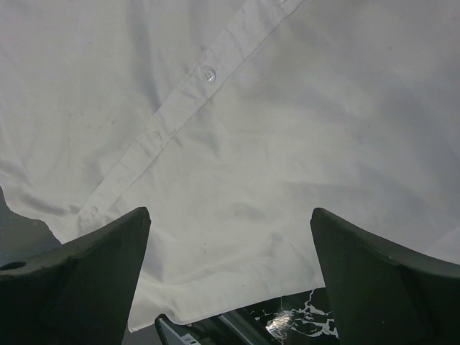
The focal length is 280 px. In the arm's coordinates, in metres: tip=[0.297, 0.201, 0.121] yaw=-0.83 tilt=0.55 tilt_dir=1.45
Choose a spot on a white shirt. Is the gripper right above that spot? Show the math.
White shirt: pixel (233, 116)
Going straight down, the gripper lands at: (277, 144)
Error right in the picture ≈ -0.039 m
Error up in the picture ≈ 0.021 m
Picture right, in the arm's axes = (cos(yaw), sin(yaw)) = (cos(-0.83), sin(-0.83)) = (0.675, -0.738)
Picture up, in the arm's axes = (-sin(yaw), cos(yaw)) = (0.738, 0.675)
Move = error right * picture right + error up * picture up = -0.039 * (0.675, -0.738) + 0.021 * (0.738, 0.675) = (-0.011, 0.043) m
New position = tip + move = (0.297, 0.201) + (-0.011, 0.043) = (0.286, 0.244) m
Distance to move = sqrt((-0.011)^2 + 0.043^2) = 0.044 m
Lined up (within 0.02 m)? 0.044 >= 0.02, so no
